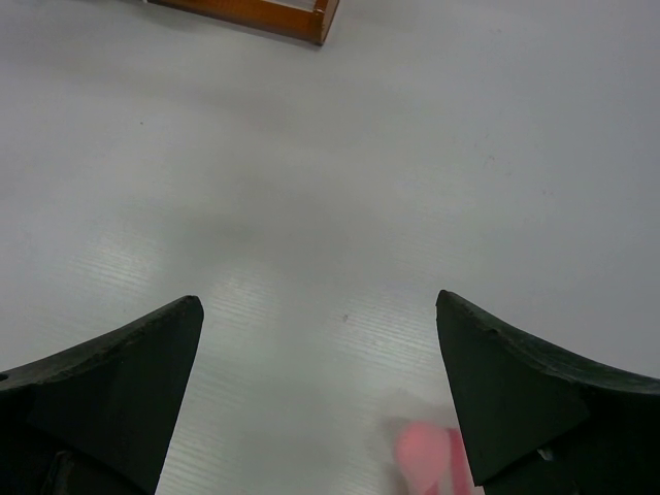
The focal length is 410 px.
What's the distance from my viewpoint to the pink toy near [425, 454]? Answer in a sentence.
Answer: Looking through the camera, the pink toy near [425, 454] is about 0.258m away.
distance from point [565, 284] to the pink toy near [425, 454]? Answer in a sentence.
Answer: Between point [565, 284] and the pink toy near [425, 454], the distance is 0.191m.
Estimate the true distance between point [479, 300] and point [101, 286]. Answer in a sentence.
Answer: Between point [479, 300] and point [101, 286], the distance is 0.311m.
